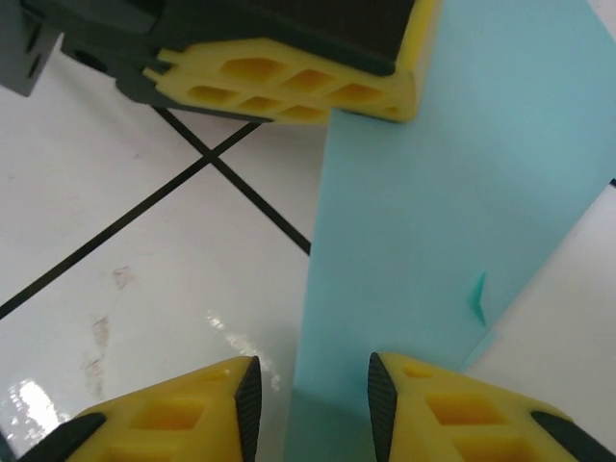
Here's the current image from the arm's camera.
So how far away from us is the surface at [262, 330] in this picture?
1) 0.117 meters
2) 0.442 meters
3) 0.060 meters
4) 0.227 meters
1) 0.117 meters
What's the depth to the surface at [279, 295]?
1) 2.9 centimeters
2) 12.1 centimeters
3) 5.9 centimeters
2) 12.1 centimeters
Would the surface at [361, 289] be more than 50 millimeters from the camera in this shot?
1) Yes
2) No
1) Yes
